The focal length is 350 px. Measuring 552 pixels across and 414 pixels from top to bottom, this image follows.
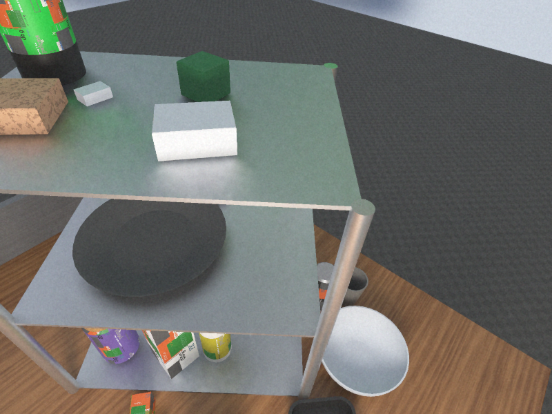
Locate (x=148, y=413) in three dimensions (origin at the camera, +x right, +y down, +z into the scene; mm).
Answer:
(-221, 356, 595)

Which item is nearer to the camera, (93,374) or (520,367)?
(93,374)

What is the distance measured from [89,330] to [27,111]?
0.400m

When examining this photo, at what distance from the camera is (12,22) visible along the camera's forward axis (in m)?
0.383

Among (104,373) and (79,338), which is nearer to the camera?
(104,373)

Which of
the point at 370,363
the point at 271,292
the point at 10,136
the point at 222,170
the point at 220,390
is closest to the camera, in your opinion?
the point at 222,170

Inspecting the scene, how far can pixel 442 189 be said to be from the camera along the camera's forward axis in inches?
82.37

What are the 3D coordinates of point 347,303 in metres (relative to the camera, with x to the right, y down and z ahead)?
(0.165, 0.224, 0.799)

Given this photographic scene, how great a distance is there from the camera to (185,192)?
0.310 metres

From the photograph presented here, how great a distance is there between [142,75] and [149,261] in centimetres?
28.2

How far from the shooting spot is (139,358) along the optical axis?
0.699m

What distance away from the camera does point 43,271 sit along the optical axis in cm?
53.8

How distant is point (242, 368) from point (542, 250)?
5.928ft

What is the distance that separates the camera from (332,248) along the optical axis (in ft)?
3.068

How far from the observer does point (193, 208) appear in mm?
638

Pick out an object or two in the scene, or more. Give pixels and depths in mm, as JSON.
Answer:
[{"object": "box", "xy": [194, 130], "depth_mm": 324}, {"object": "bowl", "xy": [366, 352], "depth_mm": 731}, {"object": "block", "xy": [93, 93], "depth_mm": 406}, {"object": "plate", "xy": [147, 245], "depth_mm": 580}]

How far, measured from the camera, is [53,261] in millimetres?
553

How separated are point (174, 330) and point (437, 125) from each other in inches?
104.92
